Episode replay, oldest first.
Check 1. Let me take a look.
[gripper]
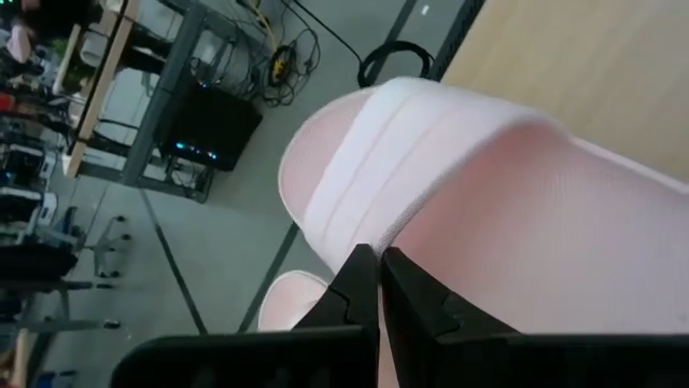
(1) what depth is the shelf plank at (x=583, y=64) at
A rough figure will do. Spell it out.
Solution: one hundred eighty-six millimetres
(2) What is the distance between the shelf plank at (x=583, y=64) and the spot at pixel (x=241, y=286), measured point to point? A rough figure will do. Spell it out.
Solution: two thousand one hundred forty-seven millimetres
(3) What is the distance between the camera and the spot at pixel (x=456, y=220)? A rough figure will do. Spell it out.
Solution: one hundred forty-four millimetres
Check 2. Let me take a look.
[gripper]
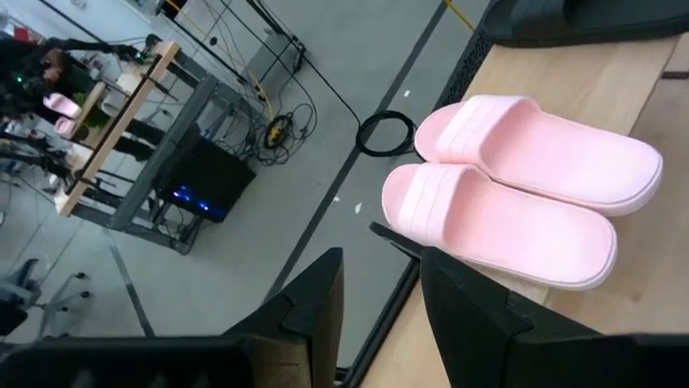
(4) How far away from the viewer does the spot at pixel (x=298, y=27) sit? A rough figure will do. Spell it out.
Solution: three thousand eighty-nine millimetres
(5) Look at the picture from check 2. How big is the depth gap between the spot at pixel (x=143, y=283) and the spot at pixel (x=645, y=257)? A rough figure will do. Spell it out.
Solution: two thousand four hundred sixty-one millimetres
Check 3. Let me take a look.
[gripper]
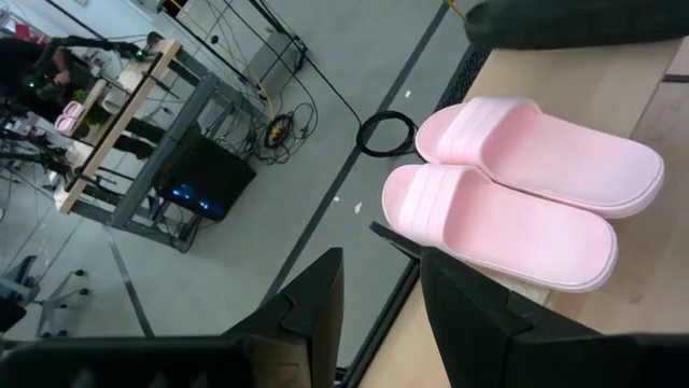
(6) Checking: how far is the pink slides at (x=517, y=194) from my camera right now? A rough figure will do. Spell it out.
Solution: three hundred forty-nine millimetres
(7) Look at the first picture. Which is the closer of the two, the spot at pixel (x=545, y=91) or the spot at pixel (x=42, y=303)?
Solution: the spot at pixel (x=545, y=91)
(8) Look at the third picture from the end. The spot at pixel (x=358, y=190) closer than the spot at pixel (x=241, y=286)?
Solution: yes
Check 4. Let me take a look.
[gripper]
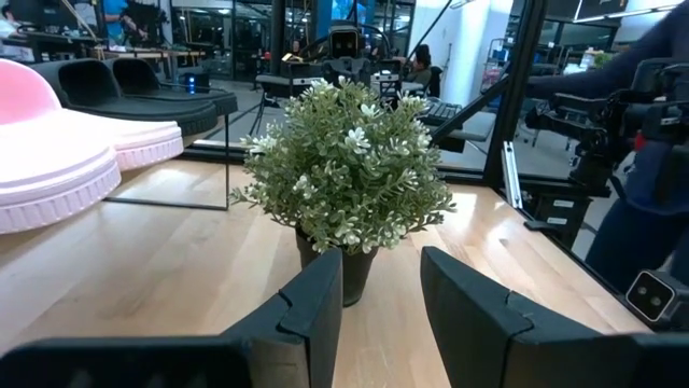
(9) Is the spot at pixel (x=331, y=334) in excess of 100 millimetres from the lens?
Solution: no
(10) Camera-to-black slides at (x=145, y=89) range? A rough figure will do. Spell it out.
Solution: four hundred thirty-nine millimetres
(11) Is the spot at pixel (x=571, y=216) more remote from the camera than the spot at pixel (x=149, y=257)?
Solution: yes
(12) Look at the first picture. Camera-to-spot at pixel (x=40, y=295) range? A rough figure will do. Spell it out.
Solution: three thousand two hundred four millimetres
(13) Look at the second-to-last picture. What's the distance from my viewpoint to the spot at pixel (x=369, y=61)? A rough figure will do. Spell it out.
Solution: two thousand three hundred nine millimetres
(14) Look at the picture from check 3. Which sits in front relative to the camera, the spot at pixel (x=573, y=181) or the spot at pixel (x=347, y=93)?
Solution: the spot at pixel (x=573, y=181)
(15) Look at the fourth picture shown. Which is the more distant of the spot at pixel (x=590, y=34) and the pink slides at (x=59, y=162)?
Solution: the spot at pixel (x=590, y=34)
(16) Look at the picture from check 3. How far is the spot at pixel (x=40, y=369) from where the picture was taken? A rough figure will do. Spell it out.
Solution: thirty-five millimetres
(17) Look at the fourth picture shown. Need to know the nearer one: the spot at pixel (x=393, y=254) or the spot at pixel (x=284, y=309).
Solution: the spot at pixel (x=284, y=309)
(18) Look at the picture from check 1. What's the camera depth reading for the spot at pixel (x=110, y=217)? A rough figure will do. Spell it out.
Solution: three thousand nine hundred ninety-four millimetres
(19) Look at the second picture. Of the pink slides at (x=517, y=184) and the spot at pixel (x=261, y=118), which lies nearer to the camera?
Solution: the pink slides at (x=517, y=184)
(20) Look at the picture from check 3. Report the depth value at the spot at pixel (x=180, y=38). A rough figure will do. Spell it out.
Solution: two thousand five hundred thirty-one millimetres
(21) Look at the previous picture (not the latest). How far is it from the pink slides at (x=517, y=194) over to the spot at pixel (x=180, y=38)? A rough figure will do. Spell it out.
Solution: two thousand eight hundred forty millimetres
